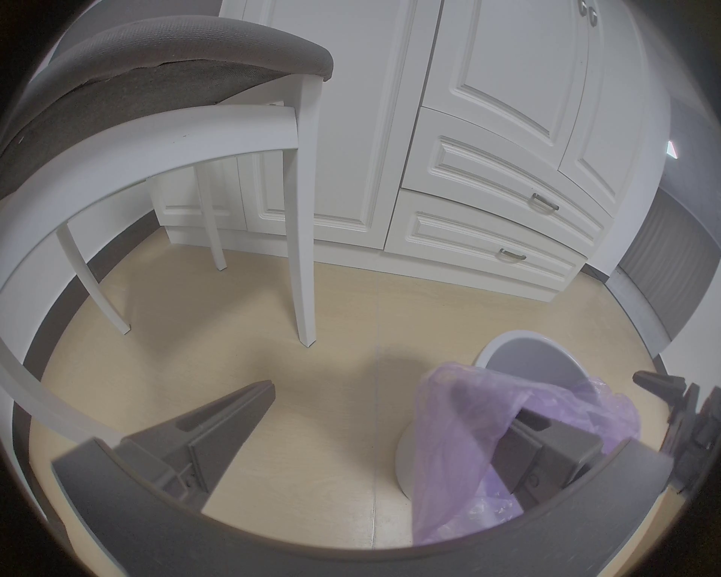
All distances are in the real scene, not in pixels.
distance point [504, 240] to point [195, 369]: 83cm
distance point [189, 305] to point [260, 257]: 25cm
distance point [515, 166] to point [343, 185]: 42cm
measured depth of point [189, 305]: 40cm
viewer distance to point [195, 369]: 30cm
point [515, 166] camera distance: 33cm
